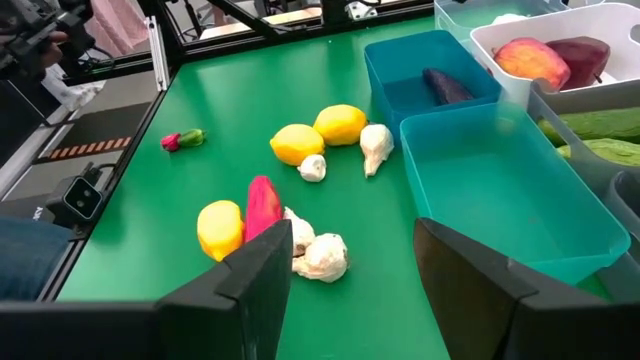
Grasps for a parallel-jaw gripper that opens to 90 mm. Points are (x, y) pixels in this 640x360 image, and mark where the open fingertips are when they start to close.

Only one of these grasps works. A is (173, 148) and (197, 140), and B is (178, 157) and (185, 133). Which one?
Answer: B

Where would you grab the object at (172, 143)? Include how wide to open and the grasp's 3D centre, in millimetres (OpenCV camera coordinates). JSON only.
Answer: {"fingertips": [[158, 151], [212, 136]], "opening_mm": 87, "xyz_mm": [-208, -58, 502]}

